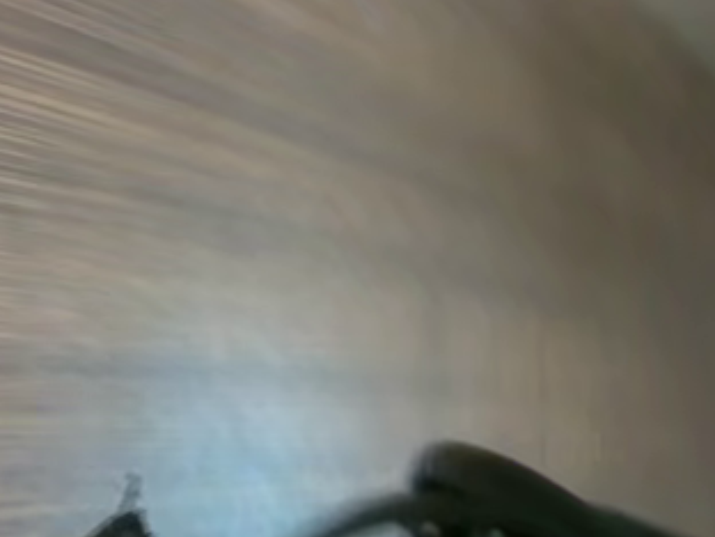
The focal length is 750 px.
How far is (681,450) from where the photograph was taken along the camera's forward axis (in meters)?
0.57

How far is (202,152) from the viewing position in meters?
0.28

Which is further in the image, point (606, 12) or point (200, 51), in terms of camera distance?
point (606, 12)

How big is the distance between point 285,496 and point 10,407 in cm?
11.2

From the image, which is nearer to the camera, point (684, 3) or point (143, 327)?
point (143, 327)

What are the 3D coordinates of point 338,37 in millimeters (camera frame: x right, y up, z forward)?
(-10, 107, 351)

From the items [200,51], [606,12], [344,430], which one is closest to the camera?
[200,51]

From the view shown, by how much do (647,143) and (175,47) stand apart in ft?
1.51

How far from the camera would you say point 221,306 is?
0.28m

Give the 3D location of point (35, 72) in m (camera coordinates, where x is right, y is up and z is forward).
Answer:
(-0.103, 0.063, 0.235)

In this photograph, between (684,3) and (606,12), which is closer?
(606,12)

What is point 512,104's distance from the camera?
0.46m

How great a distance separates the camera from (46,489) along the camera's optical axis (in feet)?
0.71

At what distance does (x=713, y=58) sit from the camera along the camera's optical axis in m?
0.74

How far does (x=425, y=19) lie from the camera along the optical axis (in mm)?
408

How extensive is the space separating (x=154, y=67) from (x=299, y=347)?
120 millimetres

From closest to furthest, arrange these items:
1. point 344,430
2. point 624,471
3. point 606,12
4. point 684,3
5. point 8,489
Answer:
point 8,489 < point 344,430 < point 624,471 < point 606,12 < point 684,3

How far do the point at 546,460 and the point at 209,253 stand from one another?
25.2 centimetres

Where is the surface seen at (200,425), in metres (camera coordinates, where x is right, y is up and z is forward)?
(-0.056, -0.055, 0.259)

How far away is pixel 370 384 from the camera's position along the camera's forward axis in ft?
1.07

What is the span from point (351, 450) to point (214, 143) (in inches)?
5.43

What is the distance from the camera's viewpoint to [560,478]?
43.5 centimetres

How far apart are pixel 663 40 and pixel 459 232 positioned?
0.41 m
